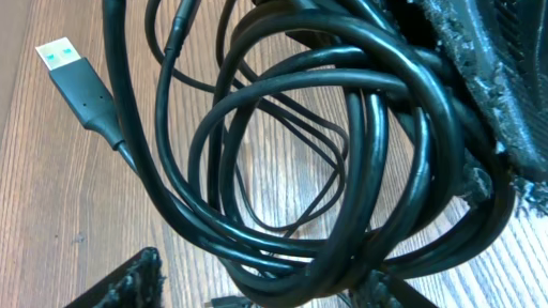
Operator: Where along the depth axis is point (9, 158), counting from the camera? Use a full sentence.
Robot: The depth of point (9, 158) is 47.9 centimetres.
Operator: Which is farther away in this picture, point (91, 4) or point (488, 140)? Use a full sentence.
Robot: Comparing point (488, 140) and point (91, 4), the more distant object is point (91, 4).
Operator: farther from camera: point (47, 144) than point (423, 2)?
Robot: Yes.
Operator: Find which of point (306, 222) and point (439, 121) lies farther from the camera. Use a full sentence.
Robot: Between point (439, 121) and point (306, 222), the one that lies farther from the camera is point (306, 222).
